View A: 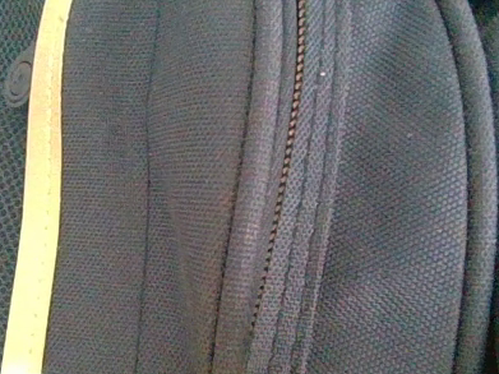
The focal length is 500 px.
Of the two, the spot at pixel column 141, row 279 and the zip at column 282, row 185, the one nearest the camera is the zip at column 282, row 185.
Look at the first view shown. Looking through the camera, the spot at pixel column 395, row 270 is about 9.9 cm away.
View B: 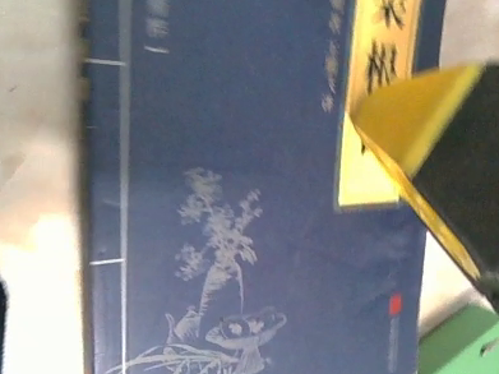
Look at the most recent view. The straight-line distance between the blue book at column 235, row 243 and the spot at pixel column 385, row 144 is 5.2 cm.
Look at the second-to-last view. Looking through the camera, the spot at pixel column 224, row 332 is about 8.3 cm away.
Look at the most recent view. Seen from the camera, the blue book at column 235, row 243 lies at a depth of 15.1 cm.
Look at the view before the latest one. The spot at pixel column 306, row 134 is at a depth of 9.2 cm.
